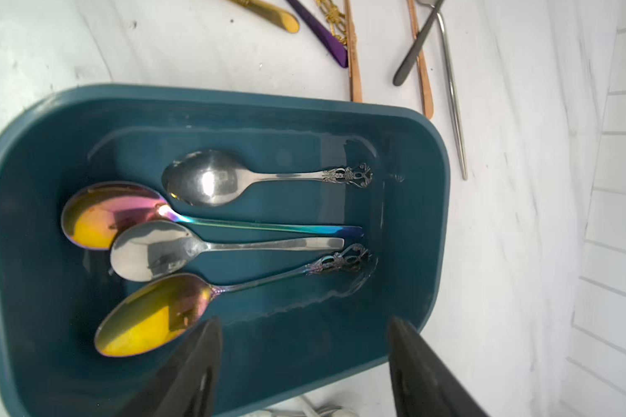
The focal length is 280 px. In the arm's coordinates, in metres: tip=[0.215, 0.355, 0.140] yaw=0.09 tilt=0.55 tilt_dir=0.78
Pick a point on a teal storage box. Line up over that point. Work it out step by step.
Teal storage box: at (45, 167)
Going straight down, the gripper lands at: (235, 230)
Offset right in the image ≈ -0.093 m
Offset up in the image ≈ 0.049 m
Image right, in the arm's axes = (cos(yaw), sin(yaw)) = (cos(0.09), sin(0.09)) = (0.996, 0.090)
Image up, in the arm's axes = (-sin(yaw), cos(yaw)) = (-0.090, 0.996)
Move = offset right * image right + offset up * image up = -0.093 * (0.996, 0.090) + 0.049 * (-0.090, 0.996) = (-0.097, 0.040) m
Target = tip + move = (0.215, 0.355) + (-0.097, 0.040) = (0.118, 0.395) m
Length of the move = sqrt((-0.097)^2 + 0.040^2) = 0.105 m
Already lined up (within 0.02 m)? 0.105 >= 0.02, so no
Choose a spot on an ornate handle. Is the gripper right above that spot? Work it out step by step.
Ornate handle: at (338, 261)
Going straight down, the gripper lands at: (235, 230)
Offset right in the image ≈ 0.087 m
Offset up in the image ≈ -0.036 m
Image right, in the arm's axes = (cos(yaw), sin(yaw)) = (cos(0.09), sin(0.09)) = (0.996, 0.090)
Image up, in the arm's axes = (-sin(yaw), cos(yaw)) = (-0.090, 0.996)
Move = offset right * image right + offset up * image up = 0.087 * (0.996, 0.090) + (-0.036) * (-0.090, 0.996) = (0.090, -0.028) m
Target = tip + move = (0.215, 0.355) + (0.090, -0.028) = (0.305, 0.327) m
Length of the move = sqrt(0.090^2 + (-0.028)^2) = 0.094 m
Lined up (within 0.02 m)? 0.094 >= 0.02, so no
